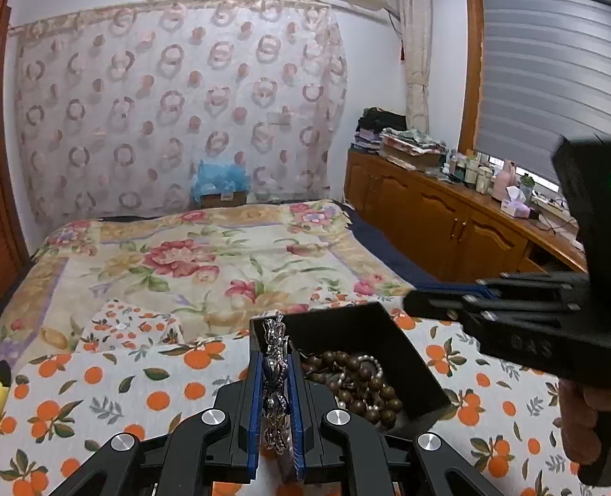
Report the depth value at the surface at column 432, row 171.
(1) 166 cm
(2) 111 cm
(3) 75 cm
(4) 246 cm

(1)

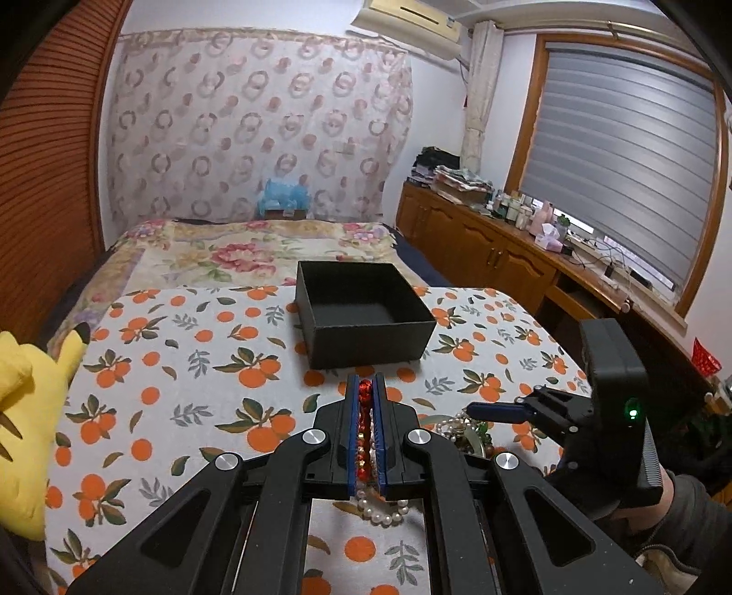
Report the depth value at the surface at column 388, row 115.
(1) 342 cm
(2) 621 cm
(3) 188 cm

(3)

